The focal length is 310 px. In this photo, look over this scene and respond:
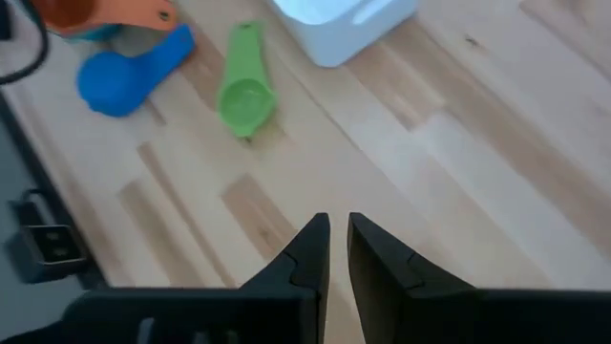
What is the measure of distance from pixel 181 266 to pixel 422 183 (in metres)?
0.231

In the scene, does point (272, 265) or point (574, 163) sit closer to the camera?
point (272, 265)

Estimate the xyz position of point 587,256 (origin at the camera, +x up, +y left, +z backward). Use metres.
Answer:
(-0.062, -0.211, -0.232)

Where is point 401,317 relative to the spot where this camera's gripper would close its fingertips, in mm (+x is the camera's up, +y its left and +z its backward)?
(-10, -8, 48)

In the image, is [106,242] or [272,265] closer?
[272,265]

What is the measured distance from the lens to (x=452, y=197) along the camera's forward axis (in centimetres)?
25.9

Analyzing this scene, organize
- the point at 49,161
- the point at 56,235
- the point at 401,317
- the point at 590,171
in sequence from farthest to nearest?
the point at 49,161 > the point at 56,235 > the point at 590,171 > the point at 401,317

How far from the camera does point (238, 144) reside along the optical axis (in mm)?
309

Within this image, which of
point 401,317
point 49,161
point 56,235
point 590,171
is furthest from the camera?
point 49,161

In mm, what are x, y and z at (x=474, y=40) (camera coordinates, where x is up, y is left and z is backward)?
(124, -152, -284)

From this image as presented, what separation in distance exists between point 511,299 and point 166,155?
1.100ft

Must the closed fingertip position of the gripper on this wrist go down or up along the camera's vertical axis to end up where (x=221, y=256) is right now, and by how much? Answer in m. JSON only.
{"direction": "down", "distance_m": 0.057}

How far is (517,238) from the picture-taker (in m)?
0.244

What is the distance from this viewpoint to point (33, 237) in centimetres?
27.3

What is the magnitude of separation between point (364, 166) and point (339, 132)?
0.134 feet

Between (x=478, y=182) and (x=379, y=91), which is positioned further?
(x=379, y=91)

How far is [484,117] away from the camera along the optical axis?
0.878ft

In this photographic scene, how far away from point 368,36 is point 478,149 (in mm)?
139

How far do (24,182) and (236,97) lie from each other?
25.9 cm

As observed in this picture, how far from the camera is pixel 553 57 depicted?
267 mm

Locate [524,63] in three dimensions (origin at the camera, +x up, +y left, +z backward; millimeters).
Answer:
(99, -190, -271)

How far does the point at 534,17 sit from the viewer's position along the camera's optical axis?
27.9cm

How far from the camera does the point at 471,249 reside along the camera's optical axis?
248 millimetres

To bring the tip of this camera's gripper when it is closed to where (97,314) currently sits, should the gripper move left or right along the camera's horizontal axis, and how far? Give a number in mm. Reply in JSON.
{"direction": "left", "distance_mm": 34}

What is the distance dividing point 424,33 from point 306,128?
0.473 ft

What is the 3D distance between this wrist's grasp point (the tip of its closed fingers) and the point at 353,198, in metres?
0.169

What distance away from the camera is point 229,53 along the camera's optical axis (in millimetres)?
314
